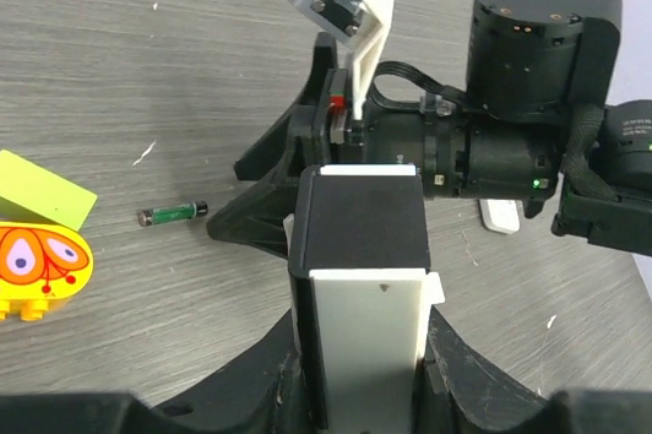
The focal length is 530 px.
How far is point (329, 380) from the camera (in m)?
0.102
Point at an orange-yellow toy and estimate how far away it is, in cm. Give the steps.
Position in the image: (14, 266)
Edge pixels: (14, 222), (14, 313)
Apparent size = 313 − 222 = 91 px
Physical size ≈ 4.4 cm
Depth = focal length × physical size ÷ apparent size = 530 × 4.4 ÷ 91 = 25.6 cm
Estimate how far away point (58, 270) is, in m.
0.261
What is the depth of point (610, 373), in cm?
63.4
